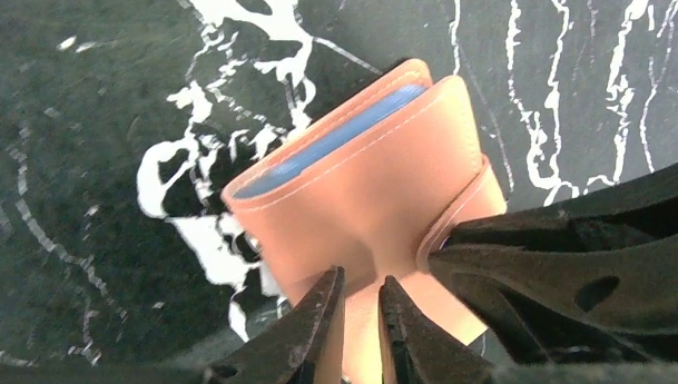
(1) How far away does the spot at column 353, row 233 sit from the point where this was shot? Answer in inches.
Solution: 5.6
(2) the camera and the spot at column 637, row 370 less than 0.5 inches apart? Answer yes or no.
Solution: No
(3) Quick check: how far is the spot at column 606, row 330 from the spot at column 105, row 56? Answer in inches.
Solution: 4.5
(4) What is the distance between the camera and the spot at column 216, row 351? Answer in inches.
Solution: 6.0
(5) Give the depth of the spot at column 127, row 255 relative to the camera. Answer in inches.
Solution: 5.1
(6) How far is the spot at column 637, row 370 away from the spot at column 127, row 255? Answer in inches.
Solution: 4.9
